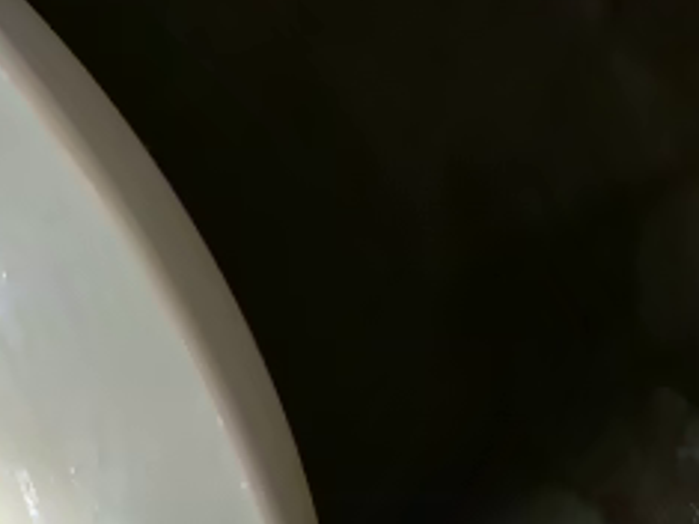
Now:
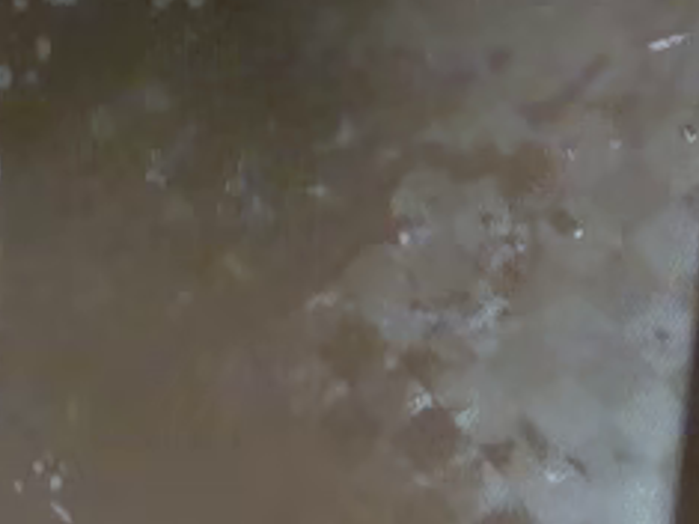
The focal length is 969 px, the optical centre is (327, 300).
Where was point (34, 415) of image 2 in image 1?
out of view
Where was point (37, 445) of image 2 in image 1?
out of view
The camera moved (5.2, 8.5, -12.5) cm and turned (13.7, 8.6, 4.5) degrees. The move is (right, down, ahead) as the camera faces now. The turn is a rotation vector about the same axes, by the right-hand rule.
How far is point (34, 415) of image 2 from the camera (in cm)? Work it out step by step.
Same point in image 1: out of view, so can't triangulate
Estimated depth ~ 22.3 cm
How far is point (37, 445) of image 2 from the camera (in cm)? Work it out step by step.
Same point in image 1: out of view, so can't triangulate
Estimated depth ~ 22.4 cm
